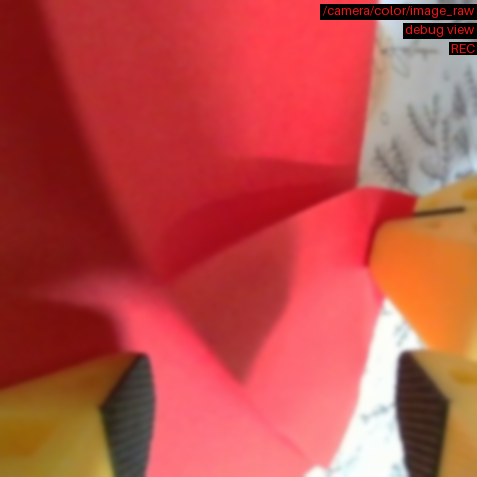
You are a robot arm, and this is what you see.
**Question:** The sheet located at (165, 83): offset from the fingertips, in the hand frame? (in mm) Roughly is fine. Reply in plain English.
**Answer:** To get to the sheet located at (165, 83): 18 mm left, 47 mm up and 17 mm forward.

